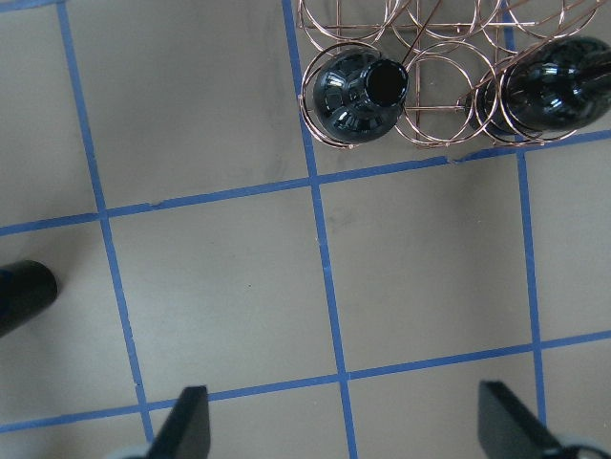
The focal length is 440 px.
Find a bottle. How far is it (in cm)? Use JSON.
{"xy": [342, 88], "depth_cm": 32.4}
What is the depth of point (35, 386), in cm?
53.9
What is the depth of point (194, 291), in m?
0.525
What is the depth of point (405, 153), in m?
0.506
